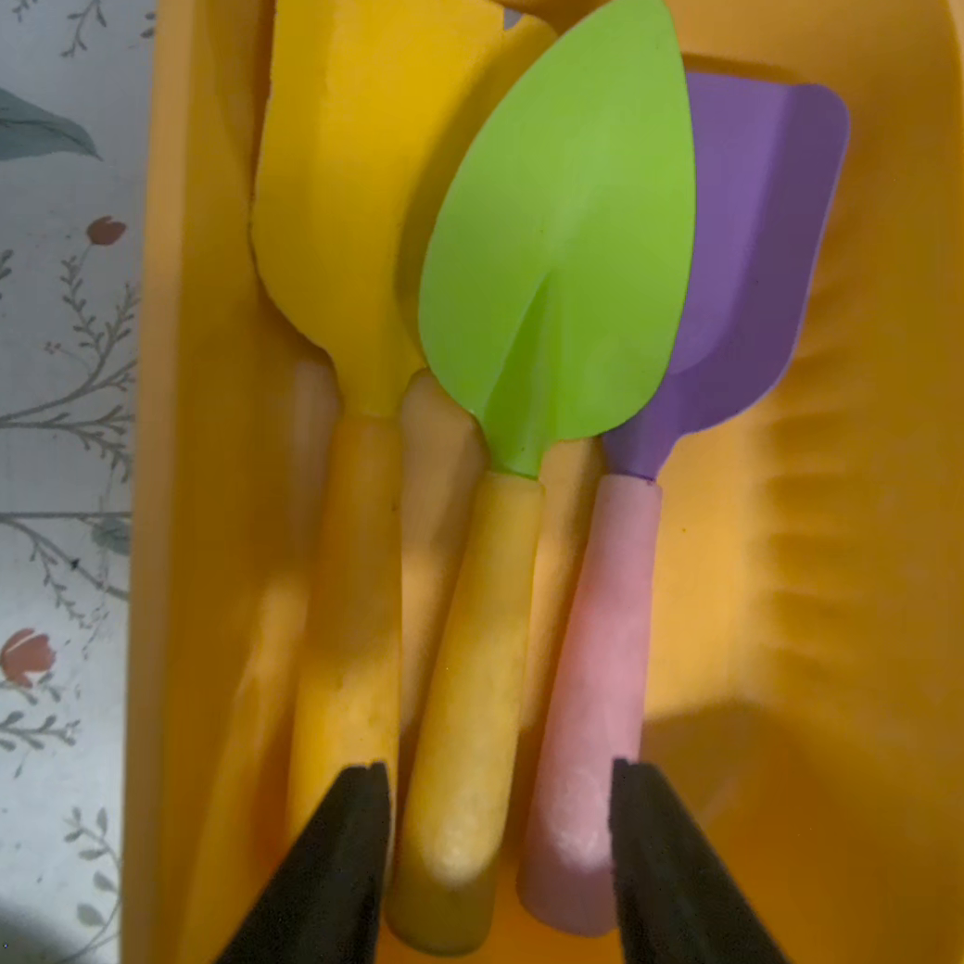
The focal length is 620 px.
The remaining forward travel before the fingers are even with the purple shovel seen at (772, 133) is 0.114 m.
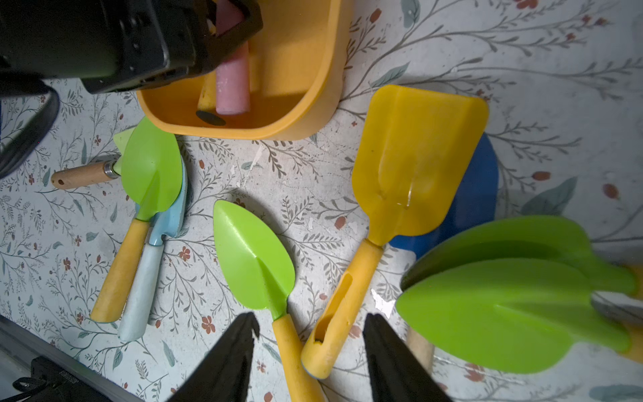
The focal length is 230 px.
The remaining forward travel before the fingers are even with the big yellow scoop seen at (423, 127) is 0.087 m.
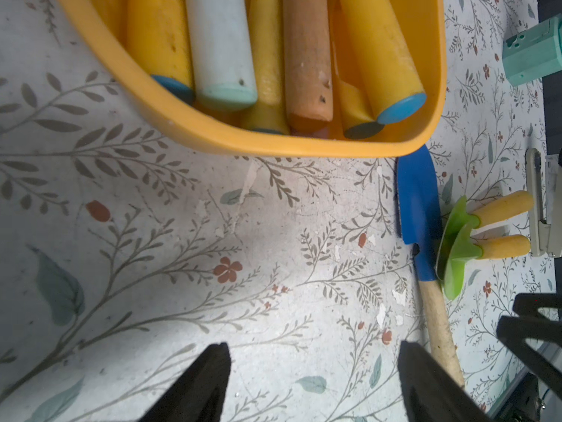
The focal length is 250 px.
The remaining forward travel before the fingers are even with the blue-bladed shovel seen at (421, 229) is 0.126 m.
